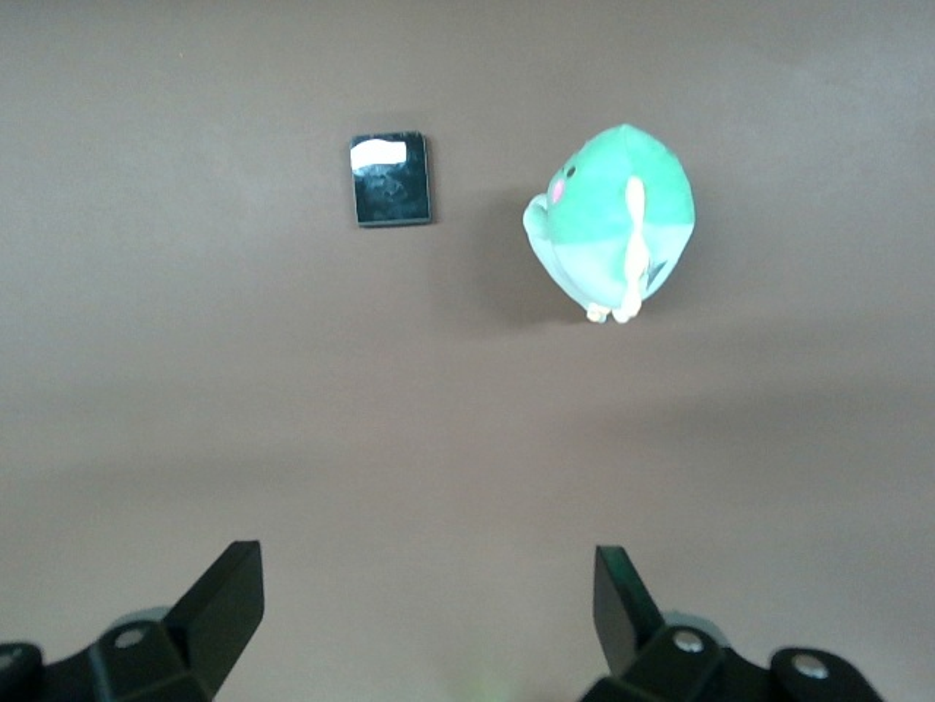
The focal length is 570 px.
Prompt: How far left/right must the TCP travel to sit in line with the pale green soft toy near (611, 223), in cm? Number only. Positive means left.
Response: -10.8

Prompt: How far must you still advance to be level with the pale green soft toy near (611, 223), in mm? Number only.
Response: 233

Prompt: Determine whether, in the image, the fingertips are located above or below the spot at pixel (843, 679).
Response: above

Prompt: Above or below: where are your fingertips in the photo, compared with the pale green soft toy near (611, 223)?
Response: below

